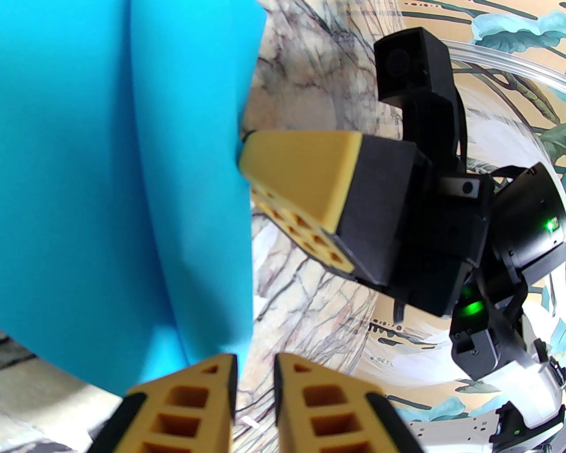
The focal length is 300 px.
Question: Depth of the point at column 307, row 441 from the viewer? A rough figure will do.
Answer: 45mm

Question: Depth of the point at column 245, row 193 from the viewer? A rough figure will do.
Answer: 107mm

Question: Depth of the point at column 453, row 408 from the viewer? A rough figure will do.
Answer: 530mm

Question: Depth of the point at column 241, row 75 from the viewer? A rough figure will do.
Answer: 102mm

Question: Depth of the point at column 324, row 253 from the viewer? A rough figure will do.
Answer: 119mm

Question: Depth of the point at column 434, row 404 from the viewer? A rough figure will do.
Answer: 566mm

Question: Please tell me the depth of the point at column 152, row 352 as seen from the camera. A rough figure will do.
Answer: 94mm

